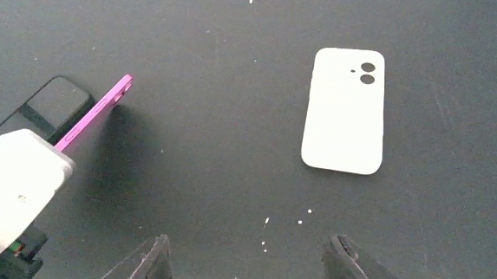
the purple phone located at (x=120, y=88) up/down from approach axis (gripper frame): 2.0 in down.
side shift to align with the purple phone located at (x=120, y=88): 5.6 in left.
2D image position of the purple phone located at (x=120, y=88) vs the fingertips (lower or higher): Higher.
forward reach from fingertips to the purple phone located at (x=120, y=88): 11.8 in.
